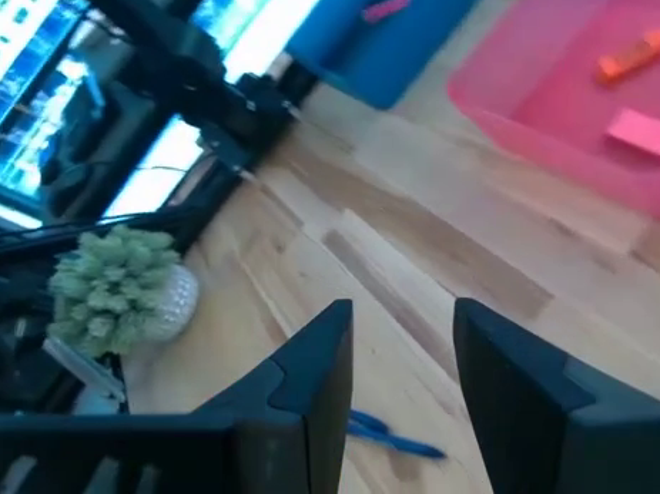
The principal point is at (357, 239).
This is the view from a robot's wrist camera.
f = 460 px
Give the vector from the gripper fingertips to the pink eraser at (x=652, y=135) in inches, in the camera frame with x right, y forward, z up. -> 7.0, 7.5, 3.4
